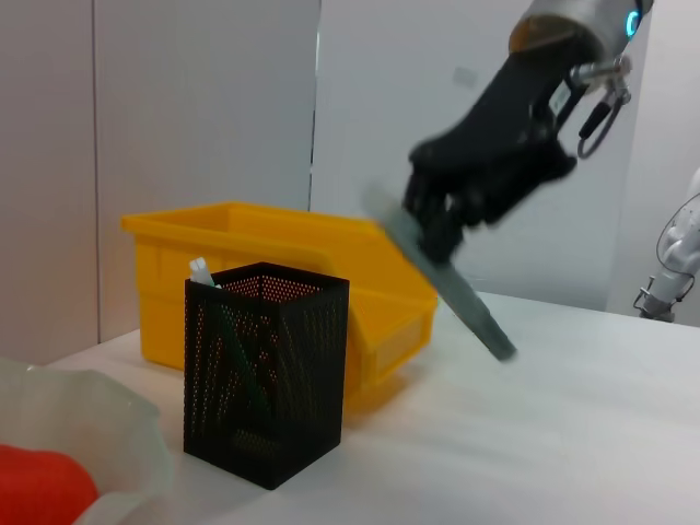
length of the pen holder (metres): 0.139
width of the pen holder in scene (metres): 0.096
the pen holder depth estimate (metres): 0.364
